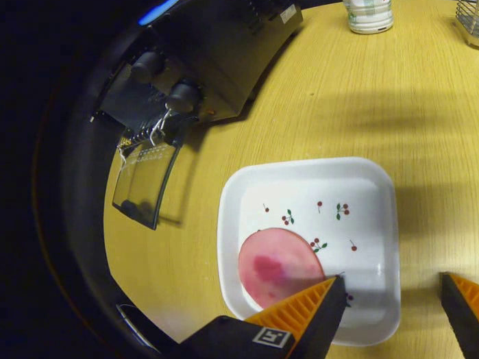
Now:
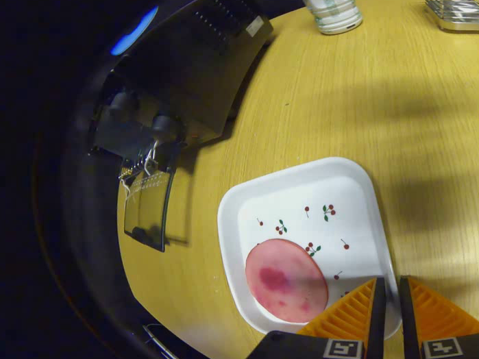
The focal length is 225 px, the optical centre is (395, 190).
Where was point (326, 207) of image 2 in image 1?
[340, 206]
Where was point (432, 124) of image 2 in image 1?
[455, 133]
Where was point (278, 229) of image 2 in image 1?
[284, 219]
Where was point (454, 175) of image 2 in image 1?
[472, 181]
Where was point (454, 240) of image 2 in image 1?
[467, 242]
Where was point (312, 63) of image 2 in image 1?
[340, 58]
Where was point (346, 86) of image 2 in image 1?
[374, 86]
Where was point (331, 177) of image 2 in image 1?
[351, 176]
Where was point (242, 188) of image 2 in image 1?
[253, 171]
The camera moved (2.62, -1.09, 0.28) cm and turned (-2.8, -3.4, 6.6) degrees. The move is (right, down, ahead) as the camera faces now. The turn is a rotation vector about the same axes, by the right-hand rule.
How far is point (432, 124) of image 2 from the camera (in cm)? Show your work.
In image 1: (455, 133)
Lens distortion: too large to triangulate
Depth by eye ~ 18.6 cm
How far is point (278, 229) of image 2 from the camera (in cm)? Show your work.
In image 1: (284, 219)
Lens distortion: too large to triangulate
Depth by eye ~ 18.2 cm
